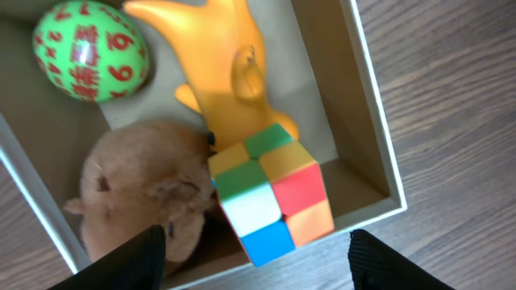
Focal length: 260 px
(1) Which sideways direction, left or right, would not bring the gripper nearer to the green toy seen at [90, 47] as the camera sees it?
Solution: right
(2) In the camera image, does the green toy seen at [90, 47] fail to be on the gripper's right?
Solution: yes
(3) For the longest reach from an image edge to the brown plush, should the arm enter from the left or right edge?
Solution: right
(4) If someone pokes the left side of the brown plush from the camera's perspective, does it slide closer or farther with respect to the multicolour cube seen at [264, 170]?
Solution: closer
